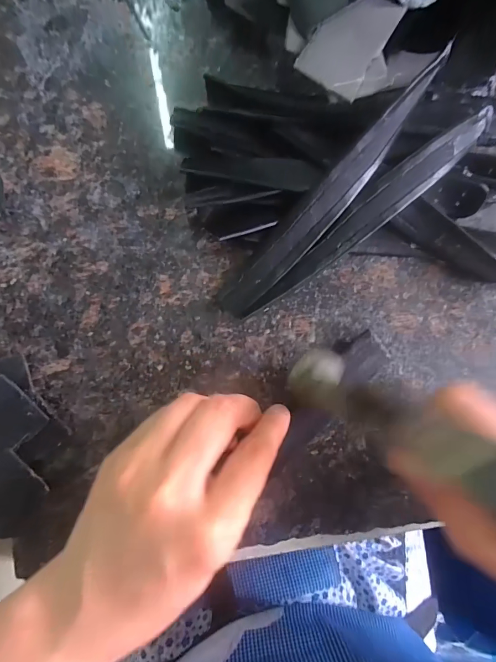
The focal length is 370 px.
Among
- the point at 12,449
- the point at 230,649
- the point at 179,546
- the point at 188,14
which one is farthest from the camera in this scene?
the point at 230,649

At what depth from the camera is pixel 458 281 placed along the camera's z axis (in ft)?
0.792

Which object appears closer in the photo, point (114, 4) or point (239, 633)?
point (114, 4)

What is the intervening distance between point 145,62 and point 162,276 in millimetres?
123

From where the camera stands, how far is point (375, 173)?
0.216 metres

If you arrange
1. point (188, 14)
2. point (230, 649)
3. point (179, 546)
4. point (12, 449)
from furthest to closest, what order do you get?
point (230, 649) → point (188, 14) → point (12, 449) → point (179, 546)

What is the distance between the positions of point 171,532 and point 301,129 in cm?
22.1

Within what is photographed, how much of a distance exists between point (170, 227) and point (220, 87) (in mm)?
88

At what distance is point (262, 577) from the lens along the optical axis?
0.311m

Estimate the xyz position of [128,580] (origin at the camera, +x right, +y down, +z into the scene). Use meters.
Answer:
(-0.050, 0.104, 0.150)

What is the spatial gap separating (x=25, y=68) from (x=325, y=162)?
6.91 inches

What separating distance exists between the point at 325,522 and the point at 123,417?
5.62 inches

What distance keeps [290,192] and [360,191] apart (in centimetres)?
4.0

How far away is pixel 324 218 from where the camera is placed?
21.5 centimetres

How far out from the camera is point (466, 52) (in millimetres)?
232

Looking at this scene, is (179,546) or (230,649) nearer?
(179,546)

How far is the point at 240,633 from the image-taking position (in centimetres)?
26.8

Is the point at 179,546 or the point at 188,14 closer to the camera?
the point at 179,546

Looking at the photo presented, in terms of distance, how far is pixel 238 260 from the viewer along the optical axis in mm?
228

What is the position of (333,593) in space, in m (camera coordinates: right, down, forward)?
(0.074, 0.229, 0.311)

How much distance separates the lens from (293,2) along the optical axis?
0.660ft

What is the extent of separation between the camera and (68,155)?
0.721ft

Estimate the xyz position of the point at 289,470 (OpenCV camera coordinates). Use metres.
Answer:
(0.026, 0.088, 0.228)
